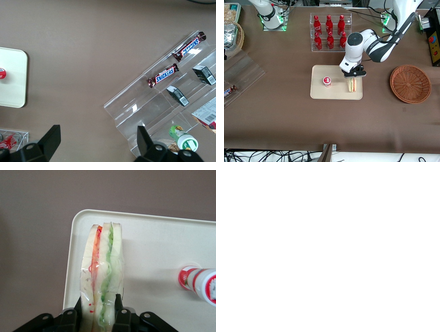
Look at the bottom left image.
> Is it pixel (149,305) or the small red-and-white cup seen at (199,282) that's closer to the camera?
The small red-and-white cup seen at (199,282) is closer to the camera.
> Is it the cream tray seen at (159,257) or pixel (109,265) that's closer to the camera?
Pixel (109,265) is closer to the camera.
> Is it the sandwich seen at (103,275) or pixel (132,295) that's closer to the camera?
The sandwich seen at (103,275) is closer to the camera.
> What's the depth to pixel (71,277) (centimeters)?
Somewhere near 28.2 cm.
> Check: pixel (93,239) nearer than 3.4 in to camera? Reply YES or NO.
NO
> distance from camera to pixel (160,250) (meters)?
Its depth is about 0.270 m.
